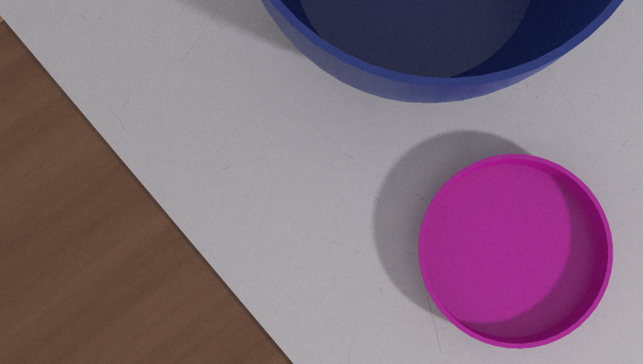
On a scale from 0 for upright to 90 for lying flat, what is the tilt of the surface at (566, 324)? 7°
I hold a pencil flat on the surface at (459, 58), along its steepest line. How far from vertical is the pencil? 90°
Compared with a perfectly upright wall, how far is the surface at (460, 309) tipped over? 90°
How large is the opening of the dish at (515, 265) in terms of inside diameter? 5.8 centimetres
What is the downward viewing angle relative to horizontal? 86°
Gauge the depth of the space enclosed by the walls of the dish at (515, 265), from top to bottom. 0.8 centimetres
